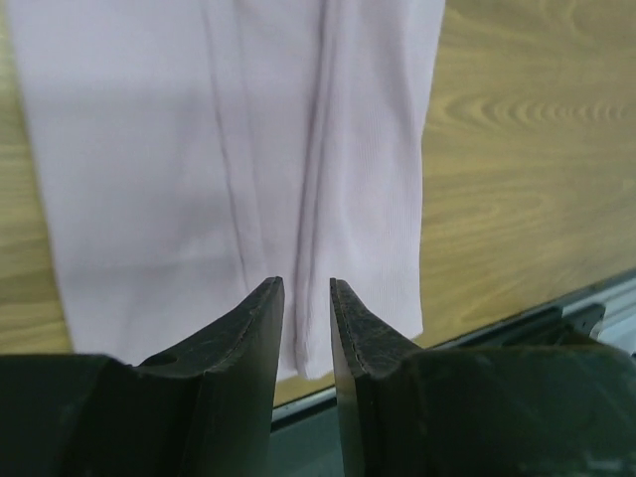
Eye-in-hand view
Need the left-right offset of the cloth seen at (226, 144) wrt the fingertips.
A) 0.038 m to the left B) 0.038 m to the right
A)

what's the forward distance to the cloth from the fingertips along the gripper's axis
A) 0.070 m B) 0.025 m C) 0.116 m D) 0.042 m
A)

